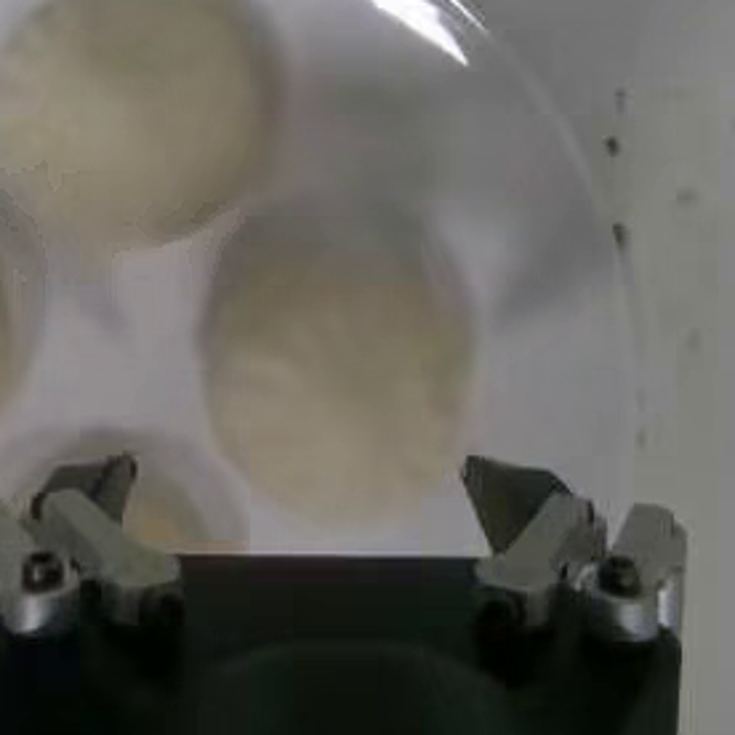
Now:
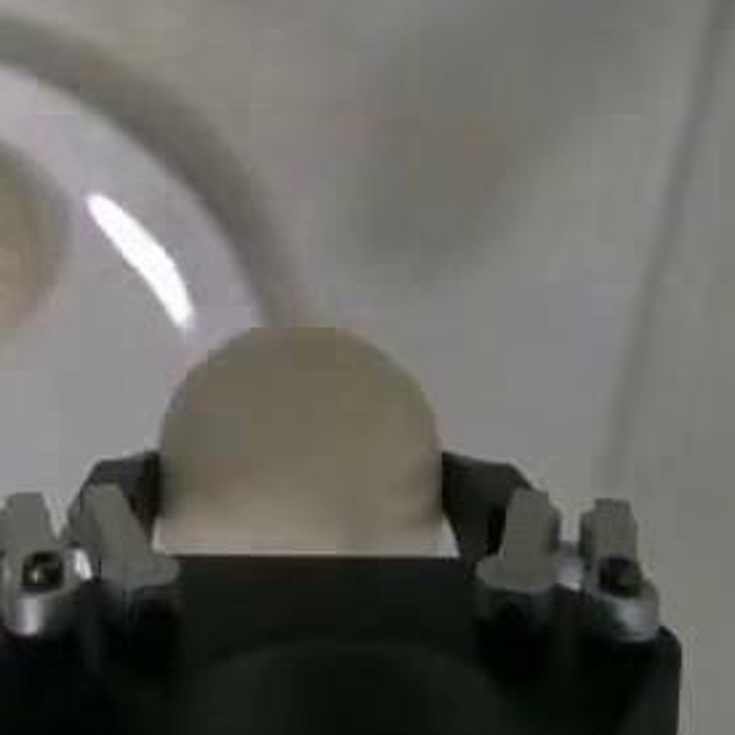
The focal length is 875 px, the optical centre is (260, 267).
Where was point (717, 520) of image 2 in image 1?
out of view
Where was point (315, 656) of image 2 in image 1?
on the gripper
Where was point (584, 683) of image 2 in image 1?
on the gripper
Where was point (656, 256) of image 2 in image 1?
out of view
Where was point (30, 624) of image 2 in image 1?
on the gripper
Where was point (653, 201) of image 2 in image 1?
out of view
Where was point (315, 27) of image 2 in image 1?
out of view
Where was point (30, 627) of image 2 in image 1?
on the gripper
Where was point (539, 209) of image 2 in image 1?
out of view
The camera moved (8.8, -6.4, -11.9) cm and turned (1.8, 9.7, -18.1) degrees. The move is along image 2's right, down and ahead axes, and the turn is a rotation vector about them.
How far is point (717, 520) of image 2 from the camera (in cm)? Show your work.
In image 1: out of view, so can't triangulate
Depth by eye ≈ 40.6 cm
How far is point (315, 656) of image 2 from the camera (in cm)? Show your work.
In image 1: it moves with the camera, so can't triangulate
Depth by eye ≈ 13.4 cm
